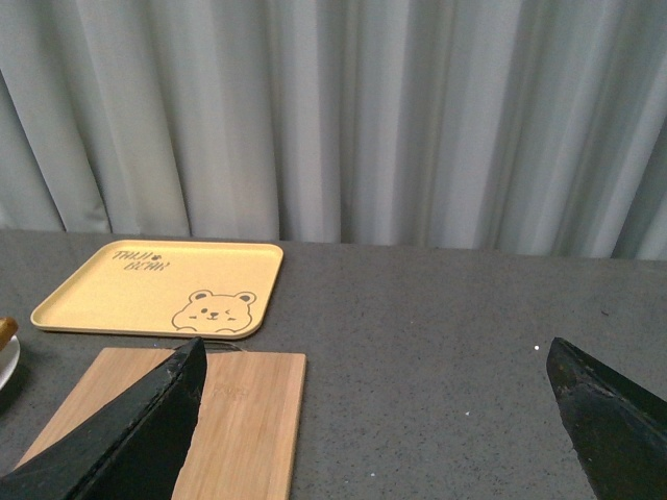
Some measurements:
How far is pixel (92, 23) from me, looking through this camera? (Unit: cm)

55.4 cm

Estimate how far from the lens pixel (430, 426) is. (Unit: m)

0.405 m

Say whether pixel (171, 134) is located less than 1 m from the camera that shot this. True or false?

true

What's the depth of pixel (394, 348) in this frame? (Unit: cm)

50.1 cm

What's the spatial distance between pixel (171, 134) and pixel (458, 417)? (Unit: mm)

585 mm

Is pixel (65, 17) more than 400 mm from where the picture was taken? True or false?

true

